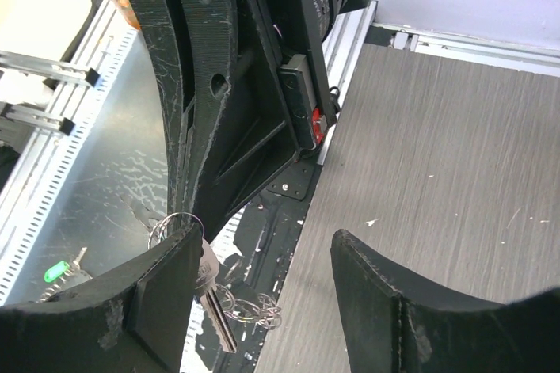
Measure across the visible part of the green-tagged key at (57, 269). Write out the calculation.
True size ≈ 5.1 cm
Opposite edges: (45, 280), (67, 262)
Apparent size = √((67 - 45)² + (280 - 262)²) = 28 px
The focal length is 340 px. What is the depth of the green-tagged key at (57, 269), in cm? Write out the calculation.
Depth = focal length × true size / apparent size = 340 × 5.1 / 28 = 61.9 cm
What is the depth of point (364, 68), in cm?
61.4
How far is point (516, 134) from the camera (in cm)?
53.5
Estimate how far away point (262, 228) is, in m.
0.563
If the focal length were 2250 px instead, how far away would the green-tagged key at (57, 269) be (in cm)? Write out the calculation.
Depth = focal length × true size / apparent size = 2250 × 5.1 / 28 = 409.8 cm
